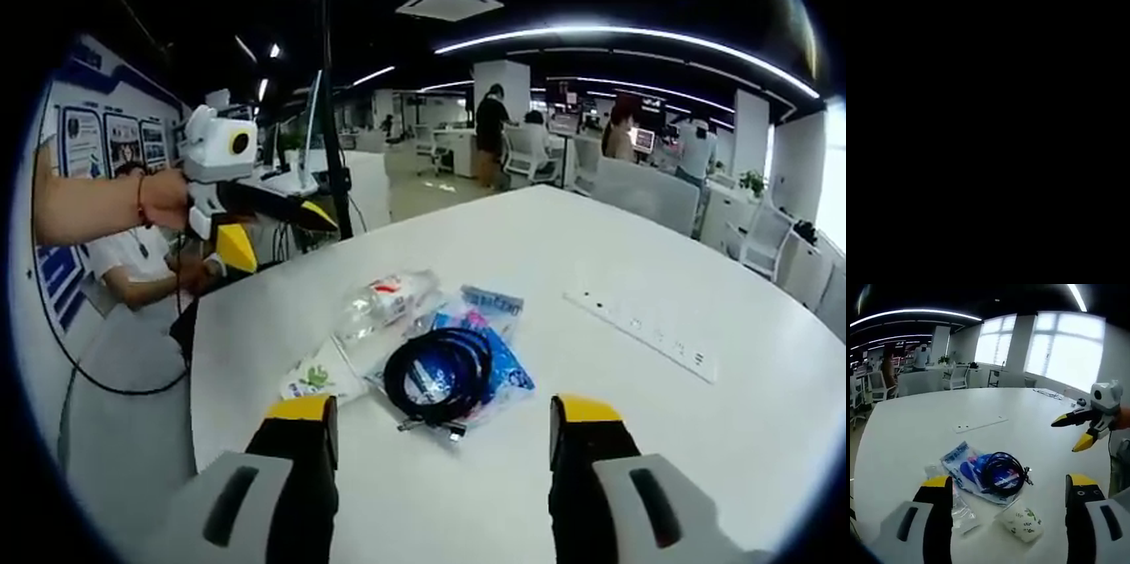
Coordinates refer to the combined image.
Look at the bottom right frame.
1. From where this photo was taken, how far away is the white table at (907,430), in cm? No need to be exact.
~43 centimeters
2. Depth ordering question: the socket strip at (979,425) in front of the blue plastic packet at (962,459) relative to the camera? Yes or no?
no
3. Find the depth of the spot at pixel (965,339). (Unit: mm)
~4597 millimeters
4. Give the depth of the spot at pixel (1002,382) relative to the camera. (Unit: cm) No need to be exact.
~171 centimeters
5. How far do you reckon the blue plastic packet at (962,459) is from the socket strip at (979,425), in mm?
~231 millimeters
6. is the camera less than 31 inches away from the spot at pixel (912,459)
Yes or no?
yes
